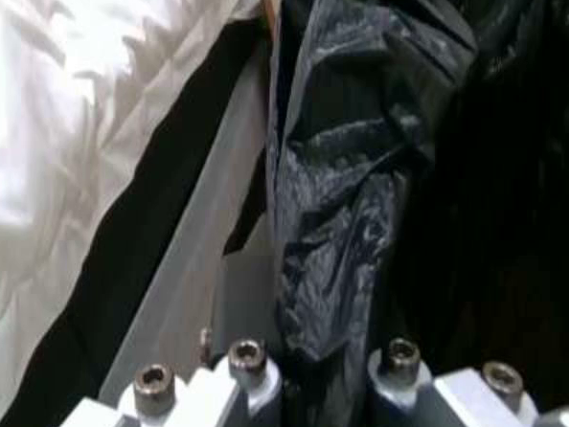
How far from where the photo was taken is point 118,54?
0.48m

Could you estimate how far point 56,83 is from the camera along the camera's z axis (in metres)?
0.38

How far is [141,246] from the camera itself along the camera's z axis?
583 millimetres

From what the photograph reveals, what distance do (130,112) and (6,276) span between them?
0.23m

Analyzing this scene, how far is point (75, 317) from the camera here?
450 mm

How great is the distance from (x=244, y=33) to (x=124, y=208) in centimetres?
62.1

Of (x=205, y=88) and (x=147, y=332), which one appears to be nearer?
(x=147, y=332)

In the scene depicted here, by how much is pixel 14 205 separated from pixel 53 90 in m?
0.10

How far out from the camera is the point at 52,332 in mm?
415

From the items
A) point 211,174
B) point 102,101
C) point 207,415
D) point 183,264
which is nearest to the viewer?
point 207,415

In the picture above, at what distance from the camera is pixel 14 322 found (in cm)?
31.0

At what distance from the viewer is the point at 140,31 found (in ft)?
1.71

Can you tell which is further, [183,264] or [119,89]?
[183,264]

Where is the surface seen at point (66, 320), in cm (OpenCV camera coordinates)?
(-21.5, 7.9, 44.0)

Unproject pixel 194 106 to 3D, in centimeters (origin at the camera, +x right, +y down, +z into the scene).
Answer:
(-15.4, -13.6, 79.5)

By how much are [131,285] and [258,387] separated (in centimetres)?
49.6

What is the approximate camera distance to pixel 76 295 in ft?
1.50
